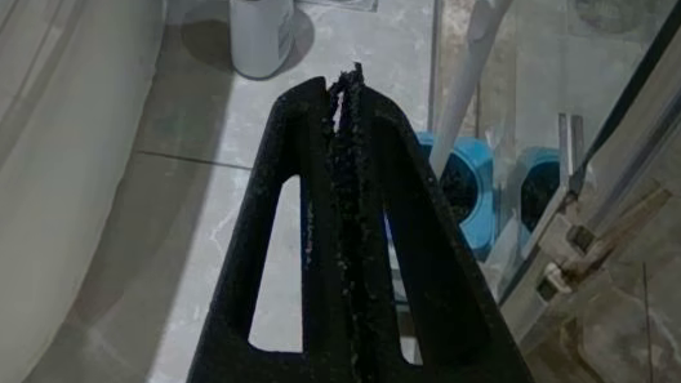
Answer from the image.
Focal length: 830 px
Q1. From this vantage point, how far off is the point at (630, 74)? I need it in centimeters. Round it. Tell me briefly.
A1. Roughly 41 centimeters from the viewpoint.

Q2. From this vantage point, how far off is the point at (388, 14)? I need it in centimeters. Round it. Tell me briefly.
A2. Roughly 97 centimeters from the viewpoint.

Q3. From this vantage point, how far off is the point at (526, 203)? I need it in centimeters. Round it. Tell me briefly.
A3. Roughly 56 centimeters from the viewpoint.

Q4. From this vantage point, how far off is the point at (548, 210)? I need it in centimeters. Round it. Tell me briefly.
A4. Roughly 49 centimeters from the viewpoint.

